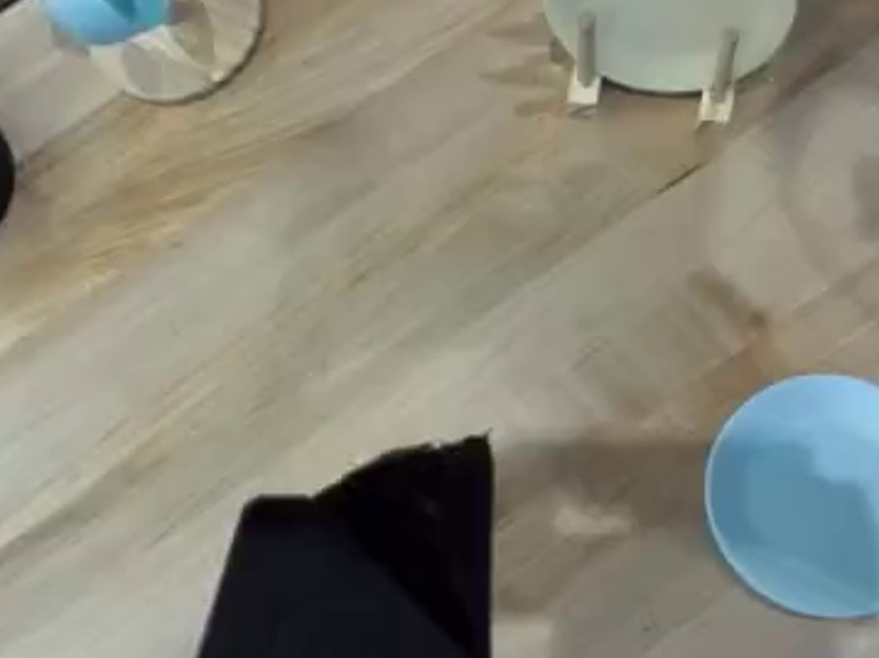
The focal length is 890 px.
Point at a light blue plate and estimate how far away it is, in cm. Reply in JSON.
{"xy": [818, 534], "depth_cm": 42.3}
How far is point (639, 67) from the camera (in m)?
0.455
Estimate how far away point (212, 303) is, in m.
0.478
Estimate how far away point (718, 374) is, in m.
0.445
